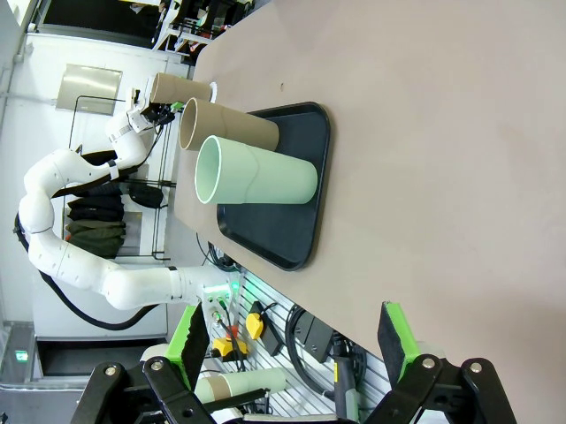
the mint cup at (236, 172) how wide 0.071 m
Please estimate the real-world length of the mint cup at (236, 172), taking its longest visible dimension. 0.171 m
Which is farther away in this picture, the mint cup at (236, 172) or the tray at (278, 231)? the tray
